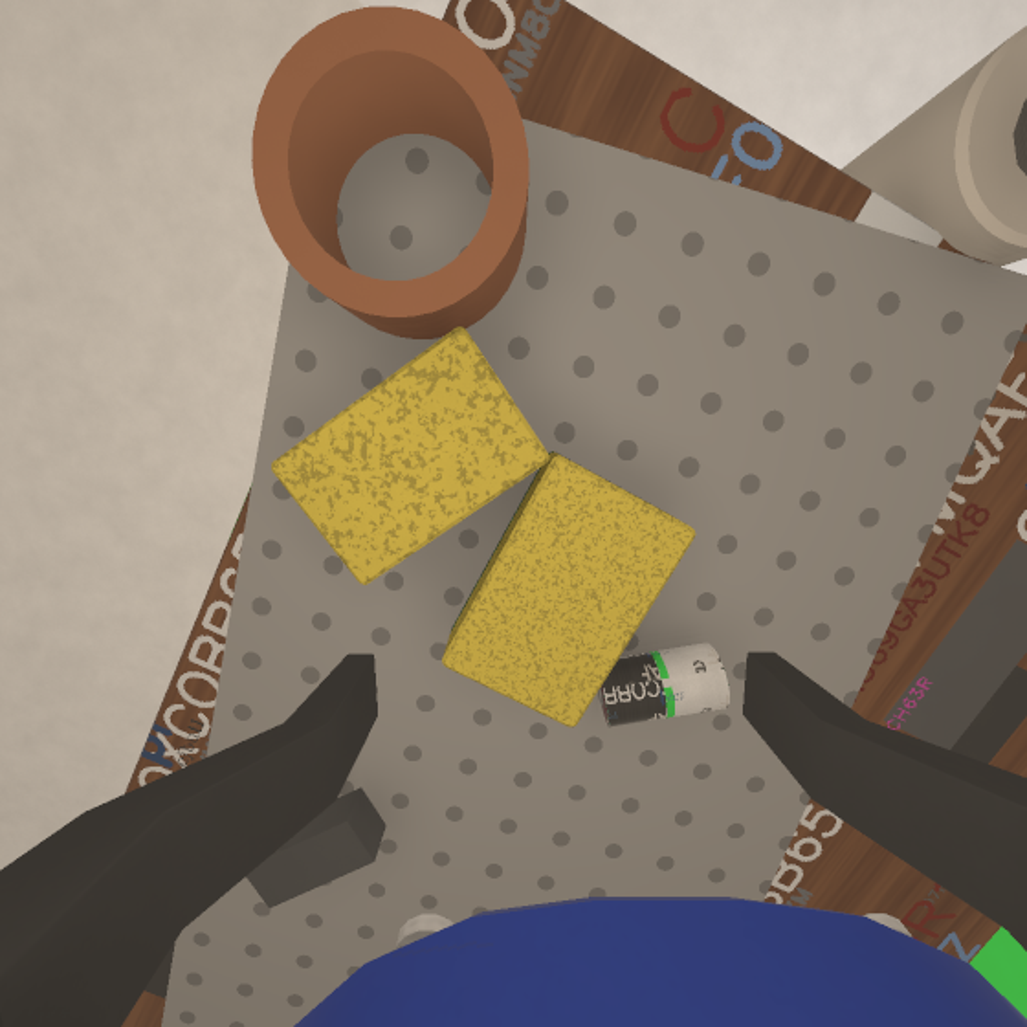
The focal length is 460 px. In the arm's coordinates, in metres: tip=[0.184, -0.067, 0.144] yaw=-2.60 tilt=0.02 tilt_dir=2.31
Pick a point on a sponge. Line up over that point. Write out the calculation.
Sponge: at (565, 591)
Where the gripper would land: (538, 563)
Offset right in the image ~ 0.012 m
Offset up in the image ~ -0.013 m
Image right, in the arm's axes = (cos(yaw), sin(yaw)) = (cos(-2.60), sin(-2.60)) = (-0.857, -0.516)
Image up, in the arm's axes = (-sin(yaw), cos(yaw)) = (0.516, -0.857)
Move = offset right * image right + offset up * image up = 0.012 * (-0.857, -0.516) + (-0.013) * (0.516, -0.857) = (-0.017, 0.005) m
Target = tip + move = (0.184, -0.067) + (-0.017, 0.005) = (0.167, -0.062) m
Length of the move = sqrt((-0.017)**2 + 0.005**2) = 0.018 m
Already lined up (within 0.02 m)? 0.018 < 0.02, so yes
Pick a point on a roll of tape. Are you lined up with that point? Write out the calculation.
Roll of tape: at (364, 107)
Where the gripper would land: (538, 563)
Offset right in the image ~ -0.071 m
Offset up in the image ~ 0.190 m
Image right, in the arm's axes = (cos(yaw), sin(yaw)) = (cos(-2.60), sin(-2.60)) = (-0.857, -0.516)
Image up, in the arm's axes = (-sin(yaw), cos(yaw)) = (0.516, -0.857)
Move = offset right * image right + offset up * image up = -0.071 * (-0.857, -0.516) + 0.190 * (0.516, -0.857) = (0.159, -0.126) m
Target = tip + move = (0.184, -0.067) + (0.159, -0.126) = (0.343, -0.193) m
Length of the move = sqrt(0.159**2 + (-0.126)**2) = 0.203 m
Lined up (within 0.02 m)? 0.203 >= 0.02, so no
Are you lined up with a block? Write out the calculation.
Block: at (321, 850)
Where the gripper would land: (538, 563)
Offset right in the image ~ -0.119 m
Offset up in the image ~ -0.167 m
Image right, in the arm's axes = (cos(yaw), sin(yaw)) = (cos(-2.60), sin(-2.60)) = (-0.857, -0.516)
Image up, in the arm's axes = (-sin(yaw), cos(yaw)) = (0.516, -0.857)
Move = offset right * image right + offset up * image up = -0.119 * (-0.857, -0.516) + (-0.167) * (0.516, -0.857) = (0.016, 0.205) m
Target = tip + move = (0.184, -0.067) + (0.016, 0.205) = (0.200, 0.138) m
Length of the move = sqrt(0.016**2 + 0.205**2) = 0.206 m
Lined up (within 0.02 m)? 0.206 >= 0.02, so no
